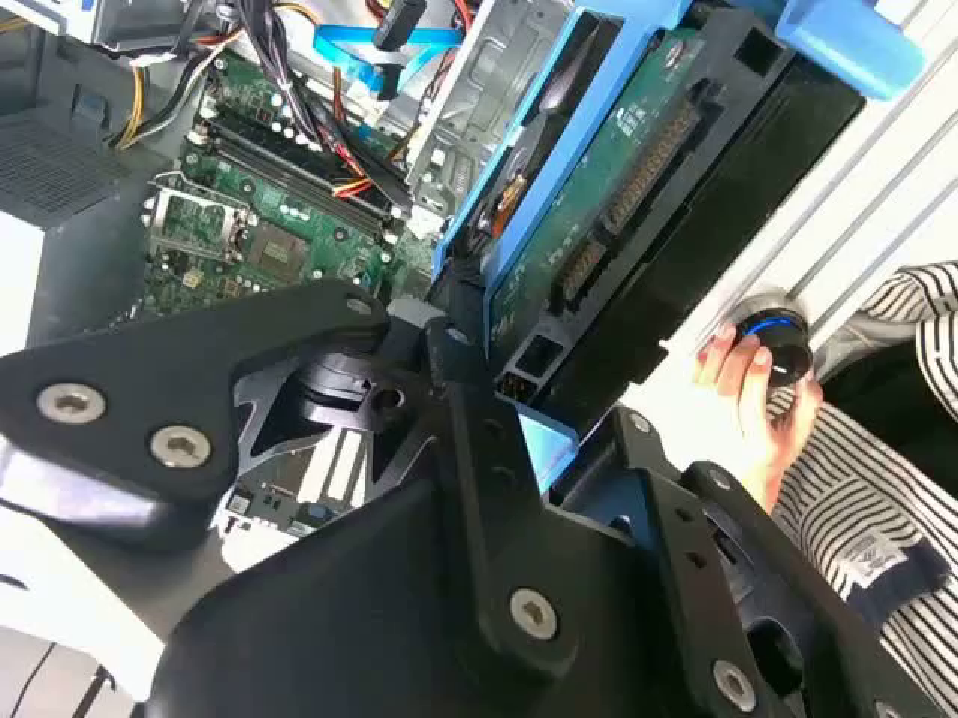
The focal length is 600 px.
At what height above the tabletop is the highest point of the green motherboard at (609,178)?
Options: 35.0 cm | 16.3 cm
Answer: 35.0 cm
